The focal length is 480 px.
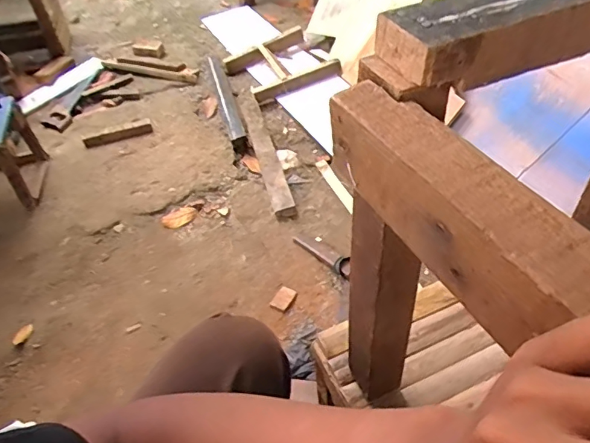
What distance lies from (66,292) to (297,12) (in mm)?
1868

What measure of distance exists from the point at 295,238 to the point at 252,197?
20.9 cm

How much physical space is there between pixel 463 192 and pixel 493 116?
124.1 centimetres

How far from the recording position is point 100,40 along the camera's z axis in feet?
6.916

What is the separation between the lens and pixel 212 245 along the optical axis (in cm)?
129.4

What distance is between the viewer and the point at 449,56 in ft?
0.858

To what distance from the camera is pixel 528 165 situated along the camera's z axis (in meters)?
1.262

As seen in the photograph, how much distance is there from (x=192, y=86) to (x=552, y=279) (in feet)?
6.095

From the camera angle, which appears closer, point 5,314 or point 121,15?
point 5,314

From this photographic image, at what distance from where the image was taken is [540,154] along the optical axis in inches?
49.10

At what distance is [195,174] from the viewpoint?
1467mm

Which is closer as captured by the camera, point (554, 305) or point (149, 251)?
point (554, 305)

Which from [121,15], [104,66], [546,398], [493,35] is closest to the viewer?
[546,398]

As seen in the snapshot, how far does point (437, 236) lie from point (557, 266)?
0.207 feet

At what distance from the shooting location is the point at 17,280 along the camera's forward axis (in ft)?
4.012

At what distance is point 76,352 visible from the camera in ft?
3.545

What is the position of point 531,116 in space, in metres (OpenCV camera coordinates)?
(0.629, -0.279, 1.276)

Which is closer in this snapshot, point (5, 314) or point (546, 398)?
point (546, 398)

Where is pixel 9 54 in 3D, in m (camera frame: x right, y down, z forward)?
(-1.062, -0.622, 1.780)

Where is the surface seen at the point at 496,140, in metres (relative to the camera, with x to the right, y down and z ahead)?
(0.555, -0.222, 1.320)

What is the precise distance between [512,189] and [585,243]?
3.8 cm

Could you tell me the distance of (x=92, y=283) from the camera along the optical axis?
121.5 cm

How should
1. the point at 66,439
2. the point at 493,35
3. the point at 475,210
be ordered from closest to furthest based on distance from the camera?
the point at 475,210 → the point at 493,35 → the point at 66,439
